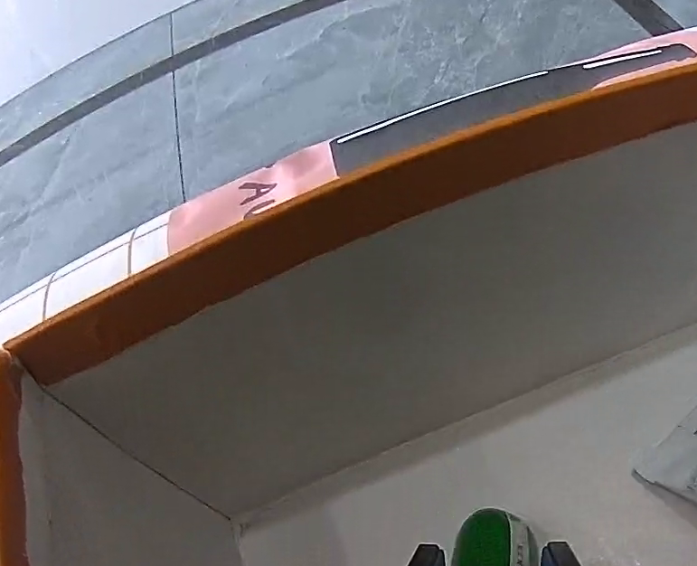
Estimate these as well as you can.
Find the orange-rimmed cardboard box and give the pixel.
Answer: 515,121
Please report the distance between the lens and the spot at 354,394. Answer in inches. Number only.
Answer: 7.0
